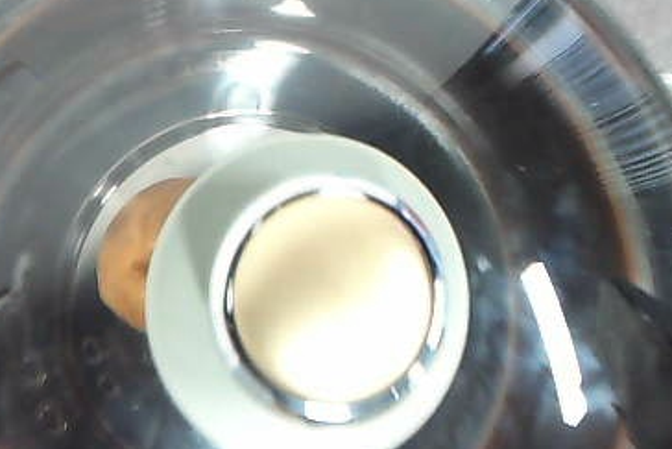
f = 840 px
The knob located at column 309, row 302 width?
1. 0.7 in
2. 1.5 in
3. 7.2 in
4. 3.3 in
2.
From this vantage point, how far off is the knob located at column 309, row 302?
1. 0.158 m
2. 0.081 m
1.
